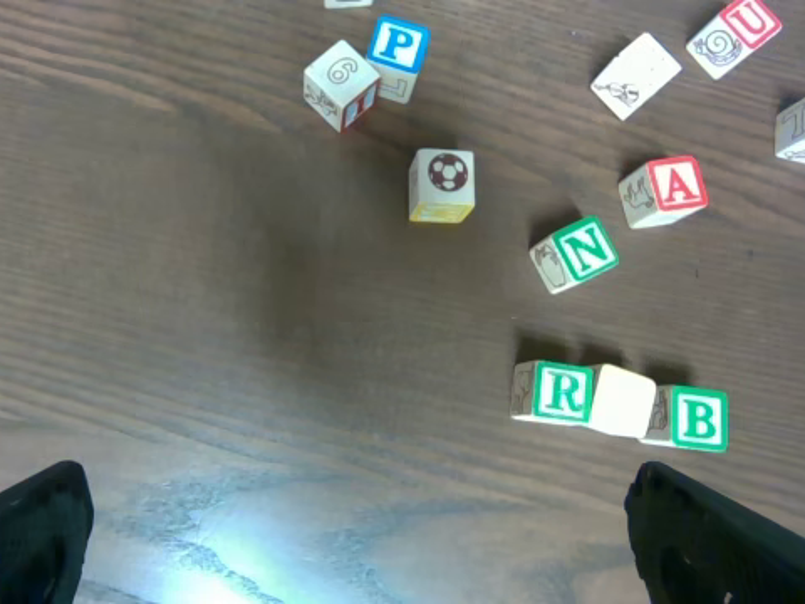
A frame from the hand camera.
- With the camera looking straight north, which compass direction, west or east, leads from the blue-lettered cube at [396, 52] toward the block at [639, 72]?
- east
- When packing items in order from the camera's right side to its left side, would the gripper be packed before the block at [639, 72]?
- no
